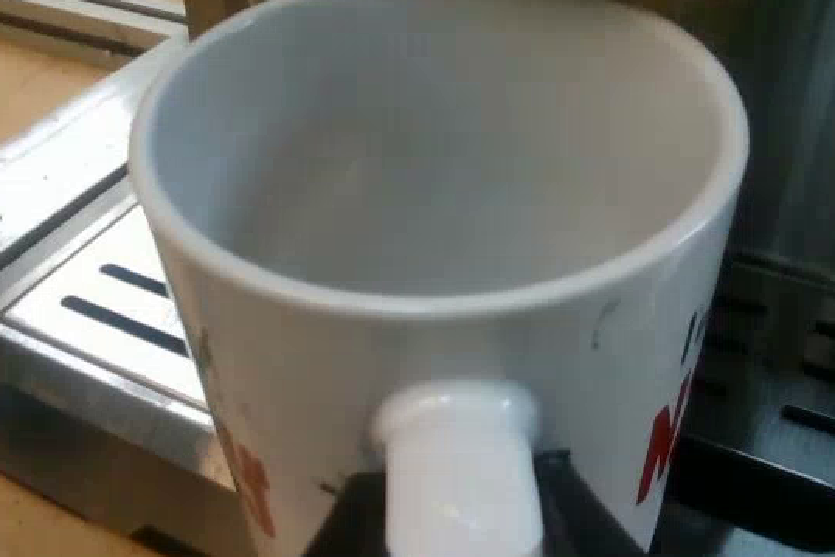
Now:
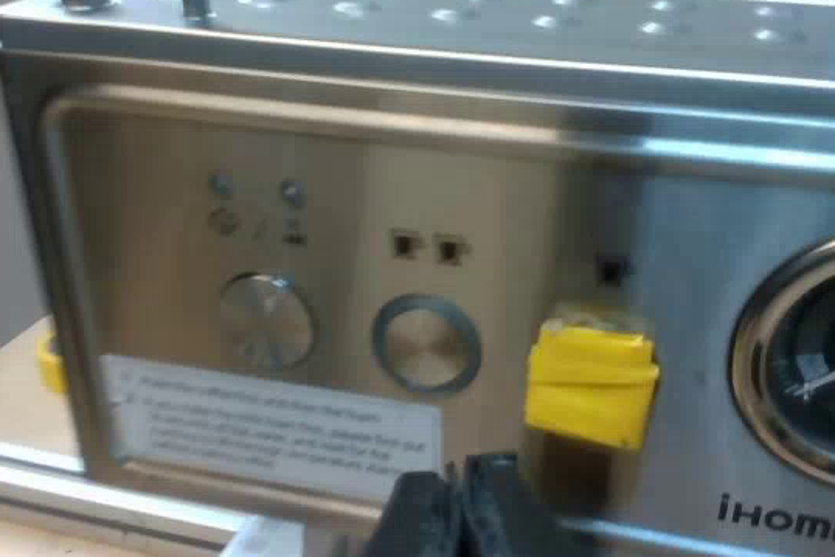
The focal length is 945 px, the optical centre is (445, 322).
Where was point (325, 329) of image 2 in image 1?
out of view
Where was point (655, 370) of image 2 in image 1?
out of view
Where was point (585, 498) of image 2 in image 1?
out of view
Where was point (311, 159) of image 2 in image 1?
out of view
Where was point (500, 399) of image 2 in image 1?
out of view
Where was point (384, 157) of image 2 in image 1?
out of view
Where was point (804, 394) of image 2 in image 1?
out of view
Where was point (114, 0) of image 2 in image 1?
out of view
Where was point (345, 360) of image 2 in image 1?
out of view
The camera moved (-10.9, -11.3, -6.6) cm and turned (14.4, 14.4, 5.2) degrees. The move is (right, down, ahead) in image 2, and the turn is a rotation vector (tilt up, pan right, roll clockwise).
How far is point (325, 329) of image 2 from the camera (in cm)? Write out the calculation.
In image 1: out of view, so can't triangulate
Estimated depth ≈ 17.2 cm
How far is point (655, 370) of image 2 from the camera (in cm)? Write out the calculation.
In image 1: out of view, so can't triangulate
Estimated depth ≈ 15.5 cm
